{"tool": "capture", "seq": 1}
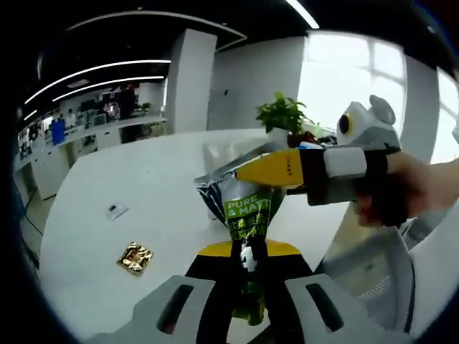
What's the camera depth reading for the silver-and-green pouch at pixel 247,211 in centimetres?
The silver-and-green pouch at pixel 247,211 sits about 11.2 cm away.
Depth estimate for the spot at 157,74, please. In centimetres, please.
Estimated at 355.0 cm.
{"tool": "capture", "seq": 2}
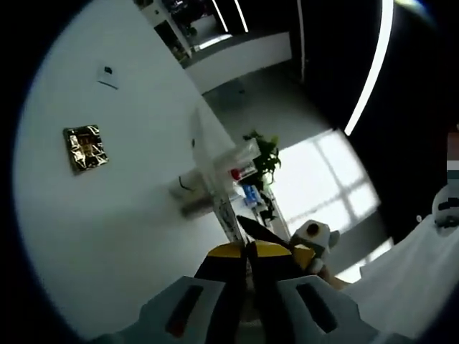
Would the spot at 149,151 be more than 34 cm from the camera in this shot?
no
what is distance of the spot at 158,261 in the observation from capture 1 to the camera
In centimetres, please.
21.1 cm from the camera.
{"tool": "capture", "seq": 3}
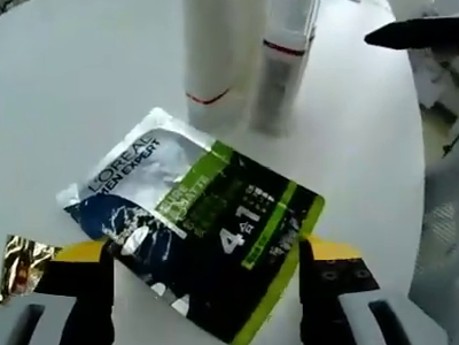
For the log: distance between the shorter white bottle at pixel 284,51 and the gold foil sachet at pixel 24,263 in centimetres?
Around 22.6 cm, point to point.
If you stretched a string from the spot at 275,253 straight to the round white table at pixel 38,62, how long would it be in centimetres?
I get 37.8 cm.
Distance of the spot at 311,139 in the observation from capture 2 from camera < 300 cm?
yes
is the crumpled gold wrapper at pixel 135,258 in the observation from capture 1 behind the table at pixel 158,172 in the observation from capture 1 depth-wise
no
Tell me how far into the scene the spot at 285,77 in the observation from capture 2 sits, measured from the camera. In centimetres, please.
That's 289.5 cm.
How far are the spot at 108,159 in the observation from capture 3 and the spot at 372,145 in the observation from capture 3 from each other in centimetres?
Approximately 23.9 cm.
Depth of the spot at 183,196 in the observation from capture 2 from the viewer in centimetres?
The depth is 29.2 cm.
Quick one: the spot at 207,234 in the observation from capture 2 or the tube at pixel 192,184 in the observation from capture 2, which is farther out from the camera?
The farther one is the spot at 207,234 in the observation from capture 2.
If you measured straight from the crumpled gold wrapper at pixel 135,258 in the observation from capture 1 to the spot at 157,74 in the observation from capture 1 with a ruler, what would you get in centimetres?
approx 558.7 cm
